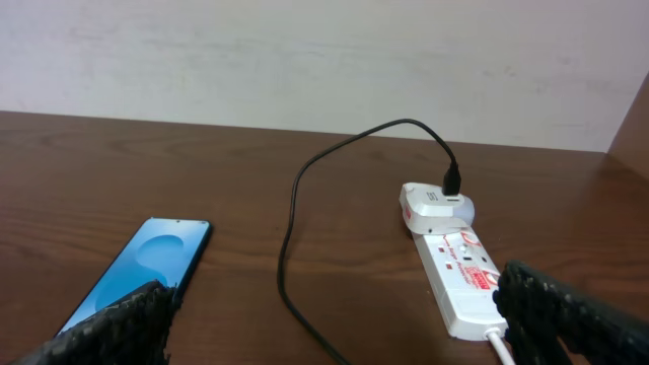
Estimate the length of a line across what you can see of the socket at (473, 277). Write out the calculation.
Real size ~ 6.3 cm
Endpoints: (434, 292), (496, 269)
Size in the image = sqrt((496 - 434)**2 + (292 - 269)**2) = 66 px
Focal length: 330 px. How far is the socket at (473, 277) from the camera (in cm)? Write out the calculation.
Distance from the camera = focal length * real size / size in the image = 330 * 6.3 / 66 = 31.5 cm
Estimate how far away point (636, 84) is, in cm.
54.7
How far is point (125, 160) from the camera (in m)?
0.464
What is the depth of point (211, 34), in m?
0.525
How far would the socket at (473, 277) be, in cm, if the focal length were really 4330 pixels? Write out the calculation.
Distance from the camera = focal length * real size / size in the image = 4330 * 6.3 / 66 = 413.3 cm
